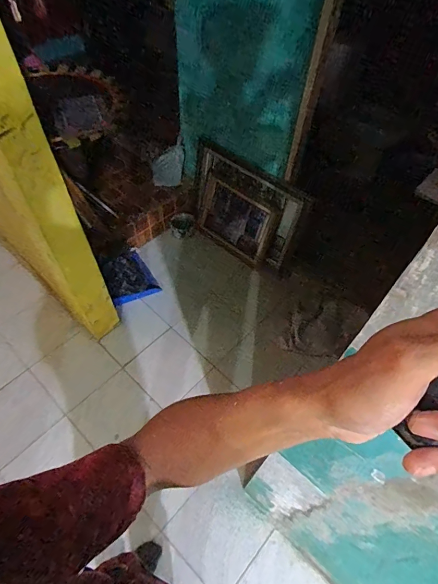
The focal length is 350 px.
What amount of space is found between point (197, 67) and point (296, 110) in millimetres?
522

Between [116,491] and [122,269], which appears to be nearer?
[116,491]

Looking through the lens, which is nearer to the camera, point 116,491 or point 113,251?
point 116,491

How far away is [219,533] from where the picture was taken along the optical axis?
1243 millimetres

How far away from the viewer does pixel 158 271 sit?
1.934 meters

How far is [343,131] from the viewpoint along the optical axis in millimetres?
1509

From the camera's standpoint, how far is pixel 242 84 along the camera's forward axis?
1.551 metres

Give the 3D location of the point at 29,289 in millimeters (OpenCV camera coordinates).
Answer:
(-944, -14, 1768)

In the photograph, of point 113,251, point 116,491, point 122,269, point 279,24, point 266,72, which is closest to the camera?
point 116,491

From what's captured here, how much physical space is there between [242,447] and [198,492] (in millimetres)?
1216

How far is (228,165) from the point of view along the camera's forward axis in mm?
1871

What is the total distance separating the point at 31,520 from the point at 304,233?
5.543ft

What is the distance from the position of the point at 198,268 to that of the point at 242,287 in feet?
0.946

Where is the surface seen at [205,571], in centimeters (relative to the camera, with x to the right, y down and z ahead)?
(-4.5, 93.5, 118.5)

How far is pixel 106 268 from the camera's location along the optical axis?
1743 millimetres

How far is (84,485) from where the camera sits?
0.278m

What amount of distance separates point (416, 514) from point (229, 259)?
60.80 inches

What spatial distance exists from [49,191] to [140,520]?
3.745ft

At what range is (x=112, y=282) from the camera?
5.664ft

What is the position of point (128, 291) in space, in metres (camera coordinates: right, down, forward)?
(-0.447, -0.001, 1.738)

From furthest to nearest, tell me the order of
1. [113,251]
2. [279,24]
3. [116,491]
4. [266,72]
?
[113,251] > [266,72] > [279,24] > [116,491]

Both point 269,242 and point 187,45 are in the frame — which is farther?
point 269,242

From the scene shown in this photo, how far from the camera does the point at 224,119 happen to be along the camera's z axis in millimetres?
1720
